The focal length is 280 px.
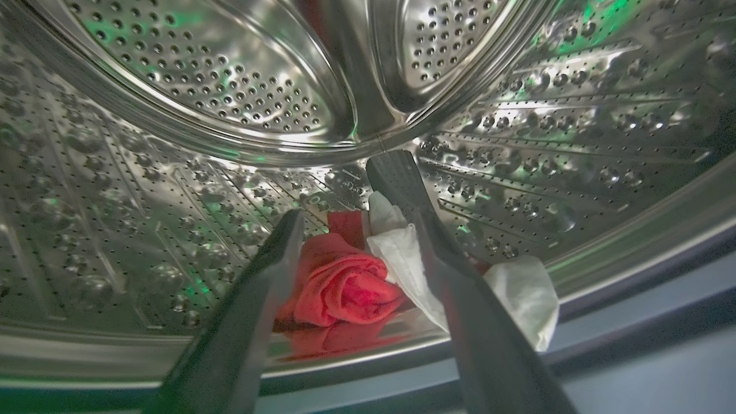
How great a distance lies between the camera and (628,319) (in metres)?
0.134

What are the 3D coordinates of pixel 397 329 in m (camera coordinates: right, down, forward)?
(0.020, 0.085, 0.184)

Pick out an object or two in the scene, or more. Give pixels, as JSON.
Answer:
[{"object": "drum", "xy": [229, 87]}, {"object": "crumpled white cloth", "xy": [520, 294]}]

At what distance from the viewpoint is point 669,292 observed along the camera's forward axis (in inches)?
4.94

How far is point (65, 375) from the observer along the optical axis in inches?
4.08

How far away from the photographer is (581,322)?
147 millimetres

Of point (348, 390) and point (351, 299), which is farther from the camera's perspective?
point (351, 299)

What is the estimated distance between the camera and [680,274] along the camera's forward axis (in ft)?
0.409

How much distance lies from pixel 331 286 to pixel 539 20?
0.359m

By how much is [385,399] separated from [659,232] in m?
0.169

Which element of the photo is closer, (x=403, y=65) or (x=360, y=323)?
(x=360, y=323)

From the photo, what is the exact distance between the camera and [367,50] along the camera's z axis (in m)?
0.337

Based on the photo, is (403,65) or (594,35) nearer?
(594,35)

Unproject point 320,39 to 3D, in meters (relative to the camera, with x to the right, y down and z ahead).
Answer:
(-0.052, -0.182, 0.320)

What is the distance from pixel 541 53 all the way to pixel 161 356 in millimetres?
423

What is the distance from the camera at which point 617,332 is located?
0.444 feet

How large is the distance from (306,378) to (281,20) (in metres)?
0.333

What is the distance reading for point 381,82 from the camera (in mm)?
374
